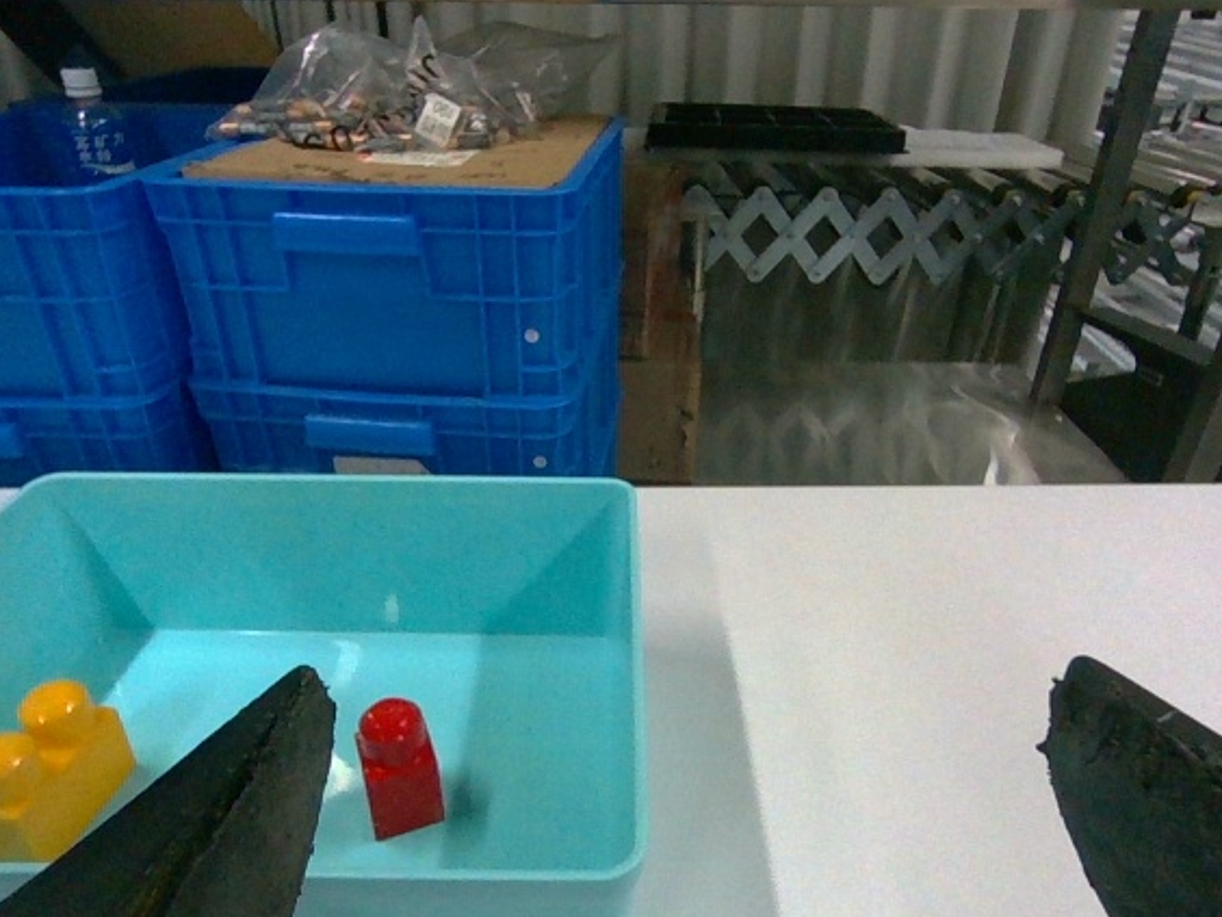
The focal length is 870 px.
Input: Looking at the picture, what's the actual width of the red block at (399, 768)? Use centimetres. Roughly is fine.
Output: About 3 cm, judging by the image.
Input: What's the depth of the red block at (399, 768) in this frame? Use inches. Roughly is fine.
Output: The red block at (399, 768) sits about 14 in away.
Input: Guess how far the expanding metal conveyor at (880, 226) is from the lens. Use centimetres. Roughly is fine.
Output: The depth is 151 cm.
